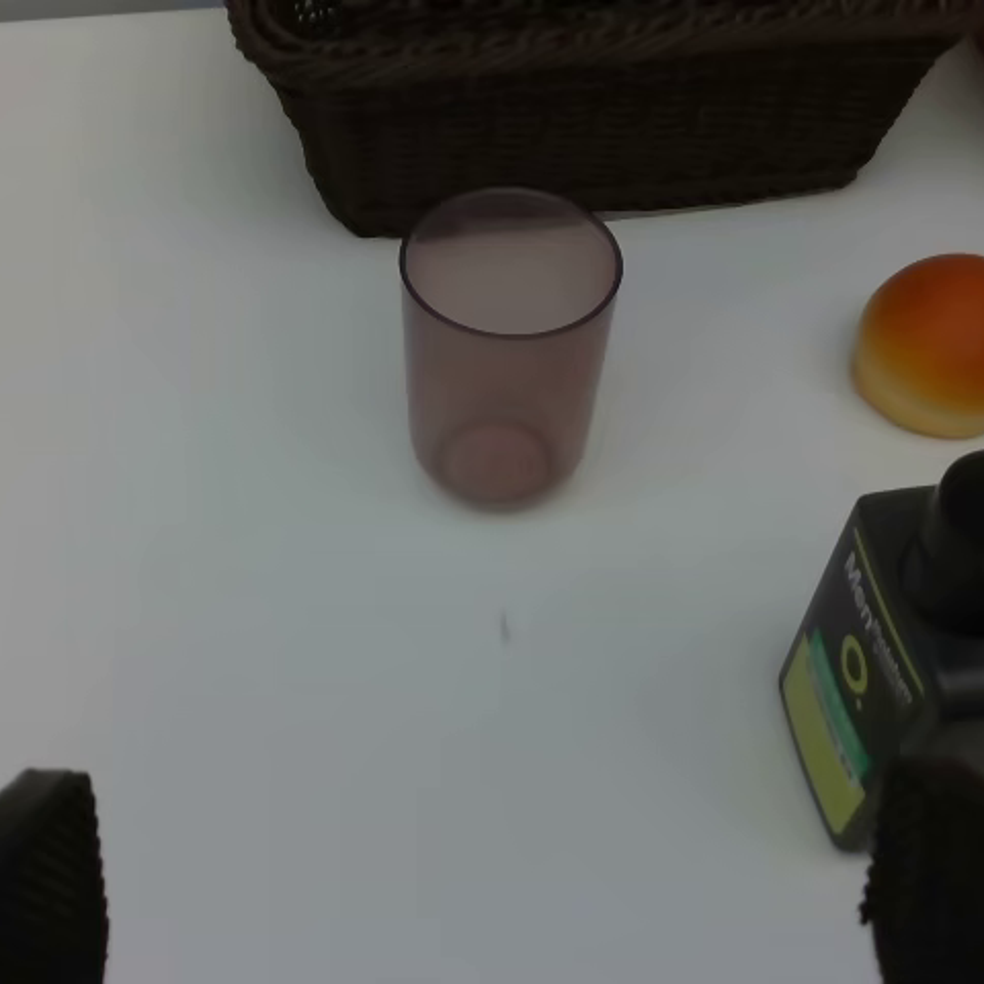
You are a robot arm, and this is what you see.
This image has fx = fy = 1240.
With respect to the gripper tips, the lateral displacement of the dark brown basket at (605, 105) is fifty-seven millimetres to the right.
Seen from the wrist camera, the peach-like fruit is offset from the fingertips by one hundred seventy millimetres to the right.
